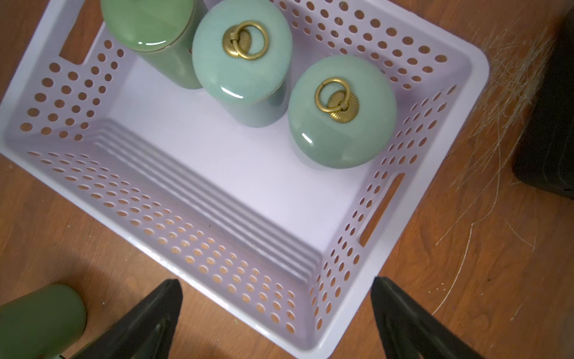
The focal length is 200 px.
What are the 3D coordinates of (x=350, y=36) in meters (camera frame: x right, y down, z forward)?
(0.068, -0.122, 0.189)

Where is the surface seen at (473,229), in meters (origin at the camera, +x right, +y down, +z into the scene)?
(0.215, 0.054, 0.220)

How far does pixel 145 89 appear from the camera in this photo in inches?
9.70

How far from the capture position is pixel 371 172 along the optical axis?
22.2 cm

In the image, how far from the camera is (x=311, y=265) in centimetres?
23.2

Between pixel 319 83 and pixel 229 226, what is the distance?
17.6 cm

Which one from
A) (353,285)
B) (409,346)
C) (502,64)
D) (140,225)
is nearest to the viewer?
(409,346)

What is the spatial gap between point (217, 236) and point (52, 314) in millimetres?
199

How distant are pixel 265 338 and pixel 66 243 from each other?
276mm

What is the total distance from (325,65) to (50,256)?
38.7 cm

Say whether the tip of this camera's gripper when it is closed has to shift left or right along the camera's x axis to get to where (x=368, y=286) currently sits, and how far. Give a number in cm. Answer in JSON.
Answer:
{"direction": "right", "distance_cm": 6.8}

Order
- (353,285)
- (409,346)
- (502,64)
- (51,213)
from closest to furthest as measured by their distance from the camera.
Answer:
(409,346)
(353,285)
(502,64)
(51,213)

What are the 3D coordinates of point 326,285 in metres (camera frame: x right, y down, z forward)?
(0.046, 0.095, 0.189)

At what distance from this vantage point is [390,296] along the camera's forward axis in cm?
8.3

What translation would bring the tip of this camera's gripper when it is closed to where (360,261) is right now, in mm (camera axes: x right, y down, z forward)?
(65, 11, 63)

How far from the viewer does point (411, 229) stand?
0.740ft

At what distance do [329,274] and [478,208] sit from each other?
0.180 metres

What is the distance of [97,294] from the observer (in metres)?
0.256

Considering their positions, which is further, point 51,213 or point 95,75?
point 51,213

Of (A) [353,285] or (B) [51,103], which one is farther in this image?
(B) [51,103]

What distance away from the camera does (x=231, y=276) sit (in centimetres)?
18.5

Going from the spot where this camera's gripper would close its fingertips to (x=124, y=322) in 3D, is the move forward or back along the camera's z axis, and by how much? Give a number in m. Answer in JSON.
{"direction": "back", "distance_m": 0.025}

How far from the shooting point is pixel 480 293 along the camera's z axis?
0.721 ft

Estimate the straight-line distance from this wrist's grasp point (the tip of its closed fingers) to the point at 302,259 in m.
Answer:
0.146

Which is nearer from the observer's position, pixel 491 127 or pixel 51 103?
pixel 51 103

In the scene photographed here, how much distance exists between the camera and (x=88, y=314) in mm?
257

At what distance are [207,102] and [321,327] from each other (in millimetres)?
242
